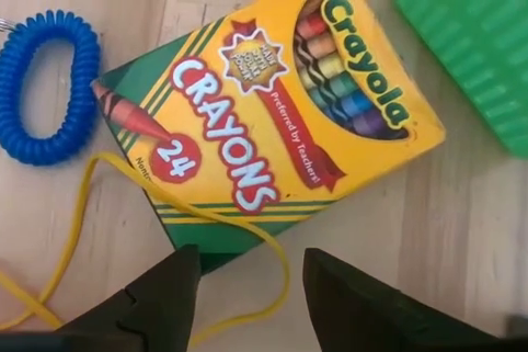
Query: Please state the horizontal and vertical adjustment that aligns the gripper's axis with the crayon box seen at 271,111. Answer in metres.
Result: 0.005 metres to the right and 0.042 metres up
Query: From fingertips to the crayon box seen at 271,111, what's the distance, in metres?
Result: 0.048 metres
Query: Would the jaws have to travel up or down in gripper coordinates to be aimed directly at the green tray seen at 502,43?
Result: Up
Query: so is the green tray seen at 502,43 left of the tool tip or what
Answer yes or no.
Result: No
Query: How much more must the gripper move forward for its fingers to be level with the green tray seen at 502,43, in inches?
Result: 1.1 inches
